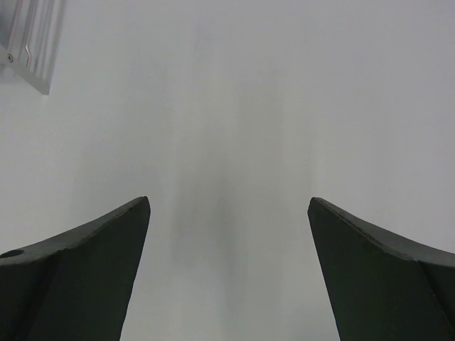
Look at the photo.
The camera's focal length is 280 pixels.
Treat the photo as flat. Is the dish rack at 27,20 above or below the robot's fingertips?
The dish rack at 27,20 appears above the robot's fingertips in the photo.
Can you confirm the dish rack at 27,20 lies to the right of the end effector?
nope
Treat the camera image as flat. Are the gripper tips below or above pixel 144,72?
The gripper tips appear below pixel 144,72 in the camera image.
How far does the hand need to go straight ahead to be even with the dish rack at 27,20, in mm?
Looks like 291 millimetres.
